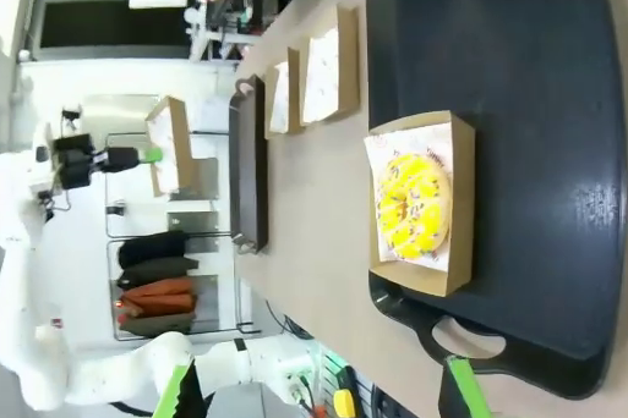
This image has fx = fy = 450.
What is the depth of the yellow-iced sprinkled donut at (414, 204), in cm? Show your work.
Actual span ≈ 9.0 cm
Edge pixels: (408, 258), (418, 155)
Span in the image = √((418 - 408)² + (258 - 155)²) = 103 px
Distance from the camera = focal length · actual span / span in the image = 450 · 9.0 / 103 = 39.3 cm
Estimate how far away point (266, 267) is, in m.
0.95
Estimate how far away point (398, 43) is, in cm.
42.8
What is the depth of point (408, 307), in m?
0.43
